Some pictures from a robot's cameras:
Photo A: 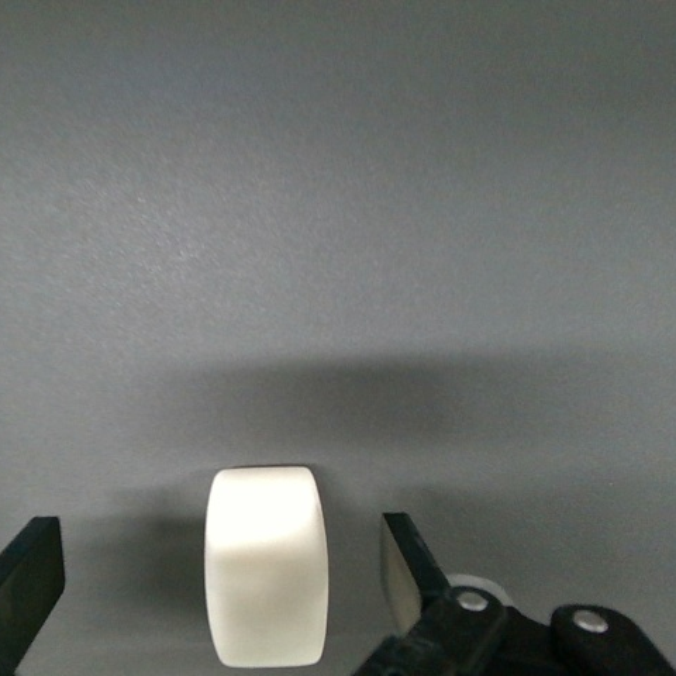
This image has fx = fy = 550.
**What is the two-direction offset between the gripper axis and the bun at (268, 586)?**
Right: 1.3 cm, then down: 0.5 cm

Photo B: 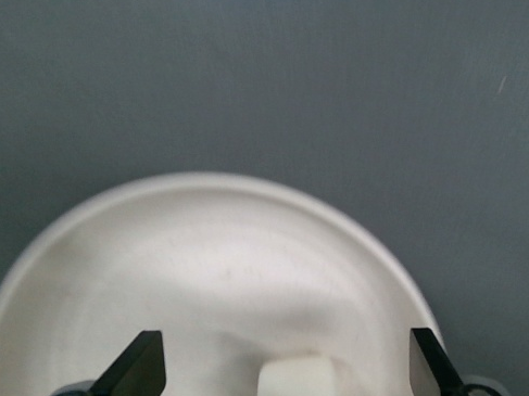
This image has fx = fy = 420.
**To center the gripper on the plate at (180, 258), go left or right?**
Left

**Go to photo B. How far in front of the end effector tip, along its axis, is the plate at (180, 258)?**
About 2.9 cm

